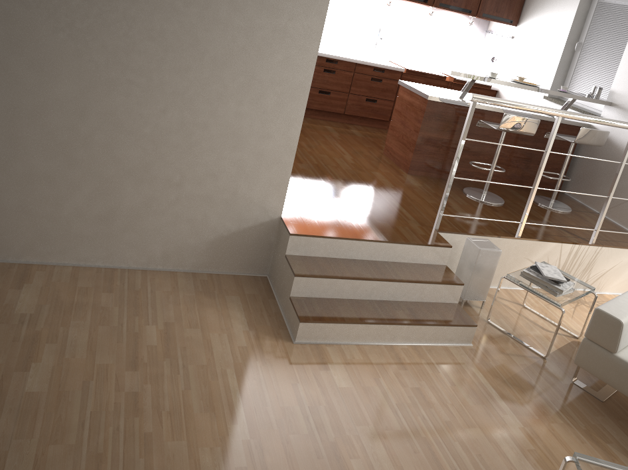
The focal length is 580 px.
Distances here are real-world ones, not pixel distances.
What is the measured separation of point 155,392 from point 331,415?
858mm

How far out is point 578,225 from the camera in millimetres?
5292

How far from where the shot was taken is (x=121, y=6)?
10.1ft

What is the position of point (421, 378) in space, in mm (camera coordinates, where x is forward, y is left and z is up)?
(3463, -610, -803)

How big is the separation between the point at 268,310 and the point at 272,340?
1.00ft

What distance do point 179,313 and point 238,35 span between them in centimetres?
167

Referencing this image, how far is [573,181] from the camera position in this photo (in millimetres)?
6133

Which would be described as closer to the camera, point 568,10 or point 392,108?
point 568,10

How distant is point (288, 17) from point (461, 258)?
217 centimetres

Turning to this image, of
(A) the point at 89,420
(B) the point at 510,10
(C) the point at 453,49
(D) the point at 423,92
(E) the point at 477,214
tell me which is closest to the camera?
(A) the point at 89,420

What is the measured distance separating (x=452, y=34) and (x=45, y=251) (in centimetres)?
593

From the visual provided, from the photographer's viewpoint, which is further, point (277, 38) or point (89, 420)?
point (277, 38)

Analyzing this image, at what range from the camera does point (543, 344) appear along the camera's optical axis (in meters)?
4.13

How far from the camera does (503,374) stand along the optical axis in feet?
12.1

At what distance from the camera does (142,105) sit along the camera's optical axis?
11.0 feet

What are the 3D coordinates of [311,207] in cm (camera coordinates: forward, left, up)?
(422, 2, 20)

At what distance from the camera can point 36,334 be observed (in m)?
3.06

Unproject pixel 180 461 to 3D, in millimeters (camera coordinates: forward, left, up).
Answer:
(2568, 550, -921)

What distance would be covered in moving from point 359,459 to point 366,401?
1.33ft

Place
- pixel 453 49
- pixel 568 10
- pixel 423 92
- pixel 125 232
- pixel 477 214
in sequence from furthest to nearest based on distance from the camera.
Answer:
1. pixel 453 49
2. pixel 568 10
3. pixel 423 92
4. pixel 477 214
5. pixel 125 232

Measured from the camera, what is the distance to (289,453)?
274 centimetres

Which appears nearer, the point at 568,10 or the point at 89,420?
the point at 89,420

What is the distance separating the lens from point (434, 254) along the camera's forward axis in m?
4.14
